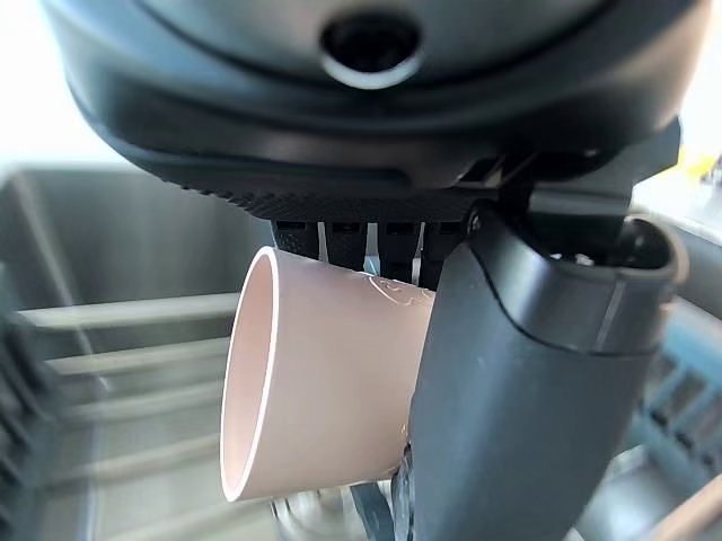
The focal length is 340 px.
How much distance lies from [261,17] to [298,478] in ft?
0.341

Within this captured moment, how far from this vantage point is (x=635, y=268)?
0.202ft

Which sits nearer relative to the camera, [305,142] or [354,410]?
[305,142]

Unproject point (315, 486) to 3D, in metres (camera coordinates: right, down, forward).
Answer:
(-0.018, 0.060, 0.101)

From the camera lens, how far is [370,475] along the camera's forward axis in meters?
0.104

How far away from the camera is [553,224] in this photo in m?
0.062

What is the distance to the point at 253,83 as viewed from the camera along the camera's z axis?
0.153 ft

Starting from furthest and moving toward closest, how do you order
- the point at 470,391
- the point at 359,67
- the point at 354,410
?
the point at 354,410
the point at 470,391
the point at 359,67

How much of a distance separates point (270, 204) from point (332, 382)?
50mm

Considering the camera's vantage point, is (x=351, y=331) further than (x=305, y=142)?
Yes

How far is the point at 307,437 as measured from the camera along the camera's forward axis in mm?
92

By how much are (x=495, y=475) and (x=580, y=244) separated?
0.167ft

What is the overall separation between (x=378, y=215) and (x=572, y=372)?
0.057 meters

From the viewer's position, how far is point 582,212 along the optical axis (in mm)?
61

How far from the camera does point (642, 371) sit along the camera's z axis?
0.217 feet

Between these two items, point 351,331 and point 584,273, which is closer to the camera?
point 584,273

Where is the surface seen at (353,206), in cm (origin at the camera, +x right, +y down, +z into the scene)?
(-0.6, -1.9, 8.5)

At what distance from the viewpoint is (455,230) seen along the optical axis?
0.420 ft

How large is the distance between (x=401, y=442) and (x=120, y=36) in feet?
0.339

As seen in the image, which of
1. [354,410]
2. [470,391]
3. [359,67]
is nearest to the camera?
[359,67]

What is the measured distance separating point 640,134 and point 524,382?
4.4cm

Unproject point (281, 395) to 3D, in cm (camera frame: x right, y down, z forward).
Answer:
(-2.5, 2.9, 8.9)

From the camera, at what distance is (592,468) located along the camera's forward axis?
71 mm
